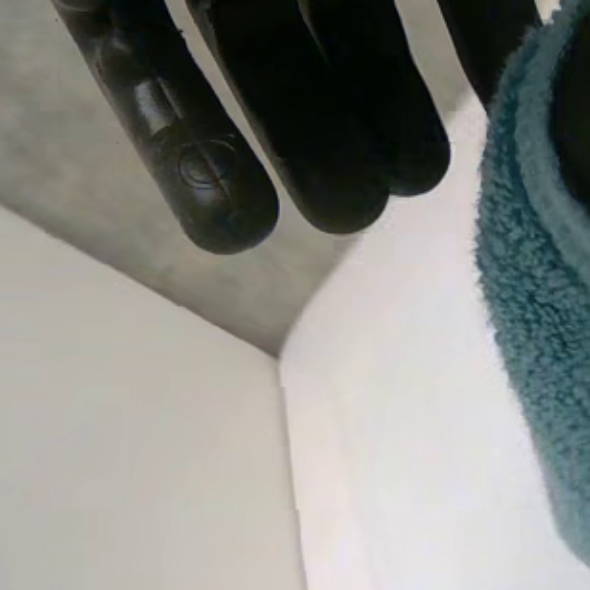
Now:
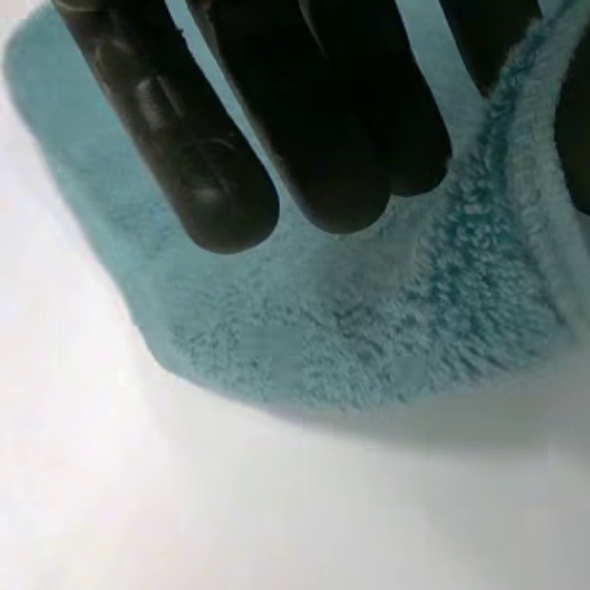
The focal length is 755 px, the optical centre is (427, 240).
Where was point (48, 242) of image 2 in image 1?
[484, 456]
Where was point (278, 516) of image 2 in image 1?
out of view
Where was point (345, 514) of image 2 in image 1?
out of view
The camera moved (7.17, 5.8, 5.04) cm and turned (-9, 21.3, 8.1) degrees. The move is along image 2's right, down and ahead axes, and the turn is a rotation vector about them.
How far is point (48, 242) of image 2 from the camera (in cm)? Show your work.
In image 1: (484, 456)
Lens distortion: small
Without the rotation = (484, 456) rotated by (9, -21.3, -8.1) degrees = (222, 347)
Disparity in x = 222 - 48 = 174 px
Pixels from centre = 222 - 427 = -205 px
Depth = (focal length × move right - pixels from centre × move ahead) / disparity = (755 × 7.17 - (-205) × 5.04) / 174 = (5413.35 - (-1033.2)) / 174 = 6446.55 / 174 = 37.0 cm
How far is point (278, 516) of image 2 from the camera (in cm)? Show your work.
In image 1: out of view, so can't triangulate
Estimated depth ≈ 21.7 cm
